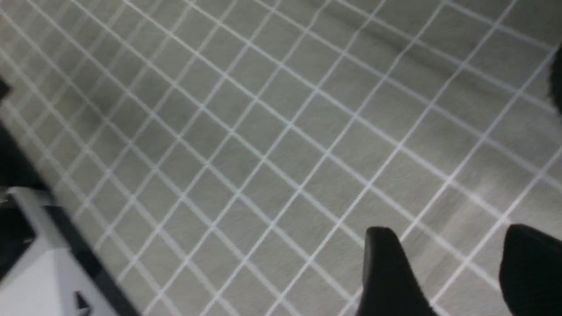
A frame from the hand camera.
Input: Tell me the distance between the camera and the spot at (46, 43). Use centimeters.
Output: 52.4 cm
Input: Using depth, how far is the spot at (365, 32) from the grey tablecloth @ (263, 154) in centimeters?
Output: 14.5 cm
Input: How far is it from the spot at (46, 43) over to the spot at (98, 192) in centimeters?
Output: 23.1 cm
